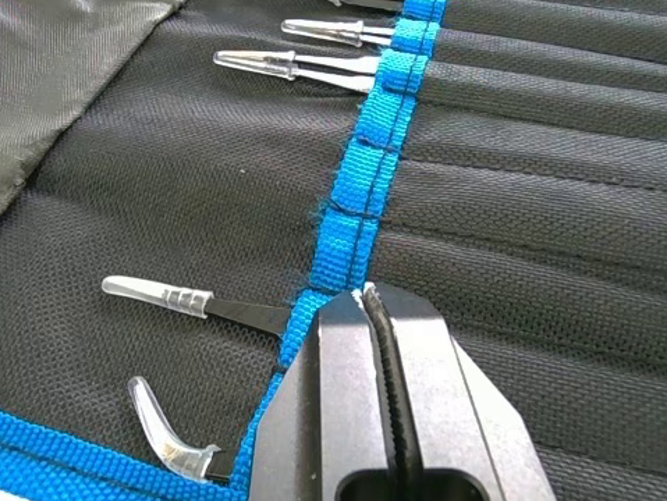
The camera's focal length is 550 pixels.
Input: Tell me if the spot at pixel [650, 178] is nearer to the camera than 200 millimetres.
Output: Yes.
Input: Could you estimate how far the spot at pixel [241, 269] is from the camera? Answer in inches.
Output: 4.7 inches.
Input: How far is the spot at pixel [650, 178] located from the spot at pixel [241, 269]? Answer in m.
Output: 0.097 metres.
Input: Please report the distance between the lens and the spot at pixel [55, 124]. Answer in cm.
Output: 14.0 centimetres.
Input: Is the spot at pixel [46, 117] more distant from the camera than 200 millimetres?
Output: No.
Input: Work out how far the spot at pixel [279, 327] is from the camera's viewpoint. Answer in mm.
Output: 108 millimetres.
